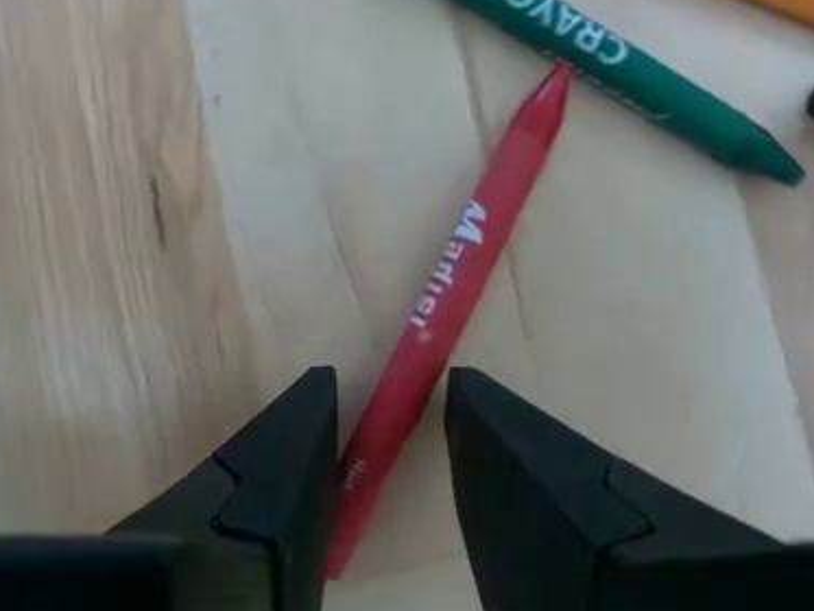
Q1. What is the vertical displacement of the red Marvist crayon at (441, 315) from the gripper axis in the gripper's frame?
A1. Jog 0.018 meters up.

Q2. Which way should you move, and how far in each direction, so you point directly at the green crayon at (572, 31)?
A2. About 0.024 meters right and 0.055 meters up.

Q3. Along the approach vector, what's the offset from the TCP to the green crayon at (572, 31)?
A3. 0.009 meters from the fingertips.

